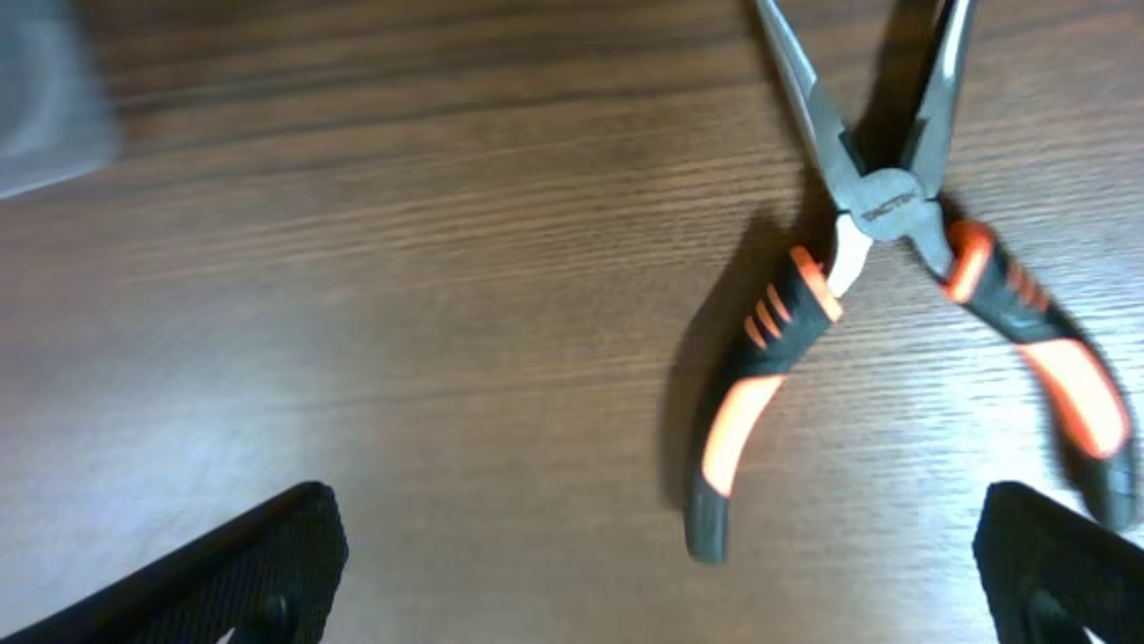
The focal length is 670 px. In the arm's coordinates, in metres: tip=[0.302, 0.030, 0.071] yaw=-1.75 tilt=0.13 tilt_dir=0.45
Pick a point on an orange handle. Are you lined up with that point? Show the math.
Orange handle: at (991, 284)
Where the gripper would land: (676, 307)
Offset right in the picture ≈ 0.070 m
Offset up in the picture ≈ 0.015 m
Picture right, in the arm's axes = (cos(yaw), sin(yaw)) = (cos(-1.75), sin(-1.75)) = (-0.178, -0.984)
Picture up, in the arm's axes = (-sin(yaw), cos(yaw)) = (0.984, -0.178)
Move = offset right × picture right + offset up × picture up = 0.070 × (-0.178, -0.984) + 0.015 × (0.984, -0.178) = (0.002, -0.072) m
Goal = tip + move = (0.302, 0.030) + (0.002, -0.072) = (0.304, -0.042) m
Distance to move = √(0.002² + (-0.072)²) = 0.072 m
Lined up (within 0.02 m)? 0.072 ≥ 0.02, so no
